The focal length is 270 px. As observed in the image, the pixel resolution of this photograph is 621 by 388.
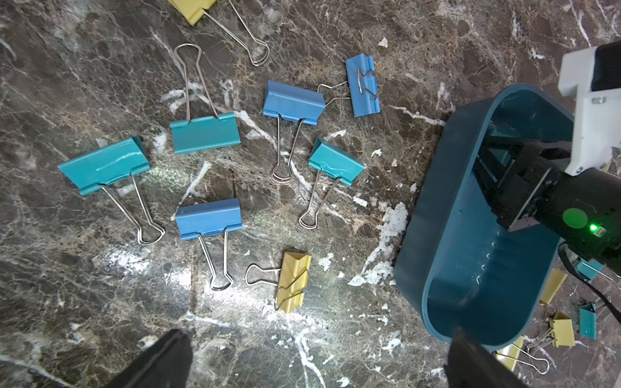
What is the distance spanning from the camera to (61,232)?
0.691 ft

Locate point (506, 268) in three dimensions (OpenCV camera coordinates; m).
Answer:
(0.240, 0.085, 0.323)

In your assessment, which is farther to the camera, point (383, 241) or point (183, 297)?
point (383, 241)

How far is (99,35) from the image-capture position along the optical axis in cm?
19.9

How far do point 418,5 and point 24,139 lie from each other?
0.353m

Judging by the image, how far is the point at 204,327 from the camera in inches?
9.99

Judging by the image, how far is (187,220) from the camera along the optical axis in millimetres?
219

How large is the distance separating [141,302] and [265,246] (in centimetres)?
11.2

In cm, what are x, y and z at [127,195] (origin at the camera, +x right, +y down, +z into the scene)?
(-14.7, 0.1, 22.0)

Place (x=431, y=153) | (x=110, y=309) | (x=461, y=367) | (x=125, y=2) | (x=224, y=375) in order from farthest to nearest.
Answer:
(x=431, y=153), (x=224, y=375), (x=110, y=309), (x=125, y=2), (x=461, y=367)

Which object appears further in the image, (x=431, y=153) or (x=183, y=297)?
(x=431, y=153)

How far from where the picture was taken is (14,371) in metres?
0.214

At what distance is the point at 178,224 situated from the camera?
22.1 cm

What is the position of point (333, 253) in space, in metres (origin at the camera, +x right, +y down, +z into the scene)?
(0.024, 0.059, 0.283)

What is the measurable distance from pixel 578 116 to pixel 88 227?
0.380m

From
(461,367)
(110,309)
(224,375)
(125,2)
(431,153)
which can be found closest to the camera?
(461,367)

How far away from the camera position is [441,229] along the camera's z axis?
0.799 ft

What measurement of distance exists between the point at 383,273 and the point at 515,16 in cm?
32.2

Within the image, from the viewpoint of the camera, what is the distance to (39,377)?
22.0 cm

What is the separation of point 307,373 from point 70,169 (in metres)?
0.280

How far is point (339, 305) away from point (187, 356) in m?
0.222

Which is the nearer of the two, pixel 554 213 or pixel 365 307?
pixel 554 213

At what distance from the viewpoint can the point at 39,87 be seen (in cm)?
19.4
